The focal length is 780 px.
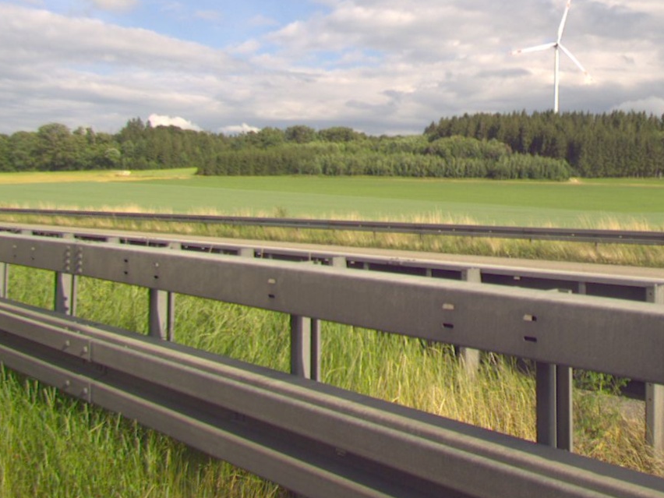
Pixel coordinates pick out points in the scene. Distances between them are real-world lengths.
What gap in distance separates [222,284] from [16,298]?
8.16 metres

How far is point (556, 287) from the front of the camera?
41.9ft

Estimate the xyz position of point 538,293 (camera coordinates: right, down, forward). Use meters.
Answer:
(3.31, 0.71, 12.17)

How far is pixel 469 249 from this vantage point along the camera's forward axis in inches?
807

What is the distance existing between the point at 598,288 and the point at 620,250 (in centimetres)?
521

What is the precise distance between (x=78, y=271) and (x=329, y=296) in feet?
26.3

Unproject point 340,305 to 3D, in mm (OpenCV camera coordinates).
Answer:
(166, 795, 11687)

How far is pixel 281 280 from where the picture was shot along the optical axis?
250 inches

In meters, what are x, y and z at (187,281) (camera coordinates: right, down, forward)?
(-2.61, 0.56, 15.53)

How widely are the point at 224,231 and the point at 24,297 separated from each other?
76.0ft

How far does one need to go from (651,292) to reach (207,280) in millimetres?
8119

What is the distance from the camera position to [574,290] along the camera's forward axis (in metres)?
12.4

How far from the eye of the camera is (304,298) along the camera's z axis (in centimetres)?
1234

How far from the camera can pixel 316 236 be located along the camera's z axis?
26.7m

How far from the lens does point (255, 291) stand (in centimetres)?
1385

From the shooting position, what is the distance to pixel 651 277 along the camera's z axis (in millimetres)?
13620

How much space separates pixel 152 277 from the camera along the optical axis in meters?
16.5

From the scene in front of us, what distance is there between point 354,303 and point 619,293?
4115 millimetres
